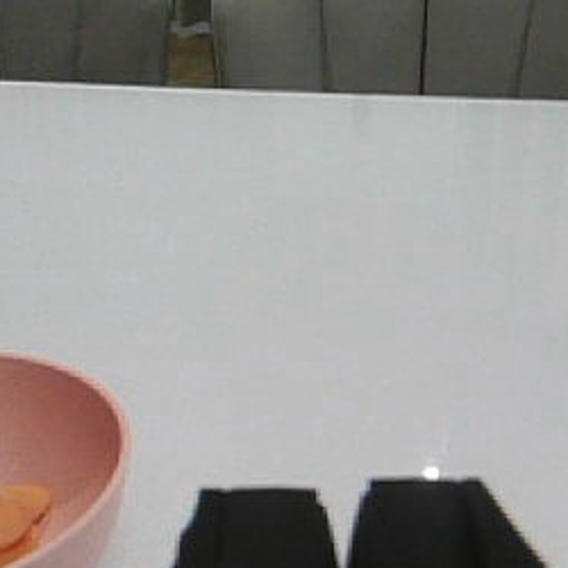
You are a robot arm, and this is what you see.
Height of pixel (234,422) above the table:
0 millimetres.
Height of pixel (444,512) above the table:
192 millimetres.
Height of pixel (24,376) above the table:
53 millimetres.
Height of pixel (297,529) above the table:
192 millimetres.
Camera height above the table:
261 millimetres.
